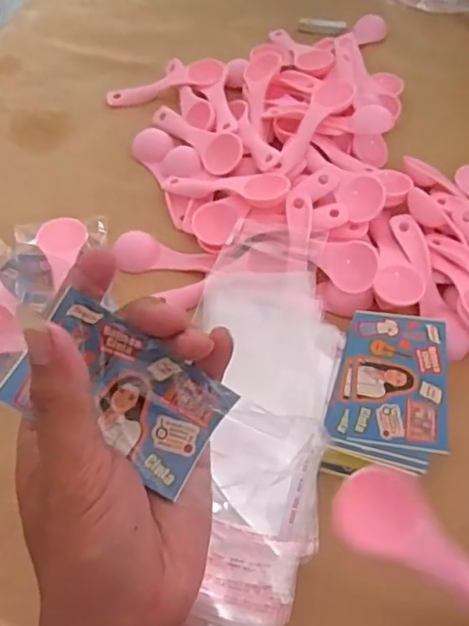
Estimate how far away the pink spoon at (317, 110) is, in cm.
45.4
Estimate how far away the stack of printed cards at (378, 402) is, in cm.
34.8
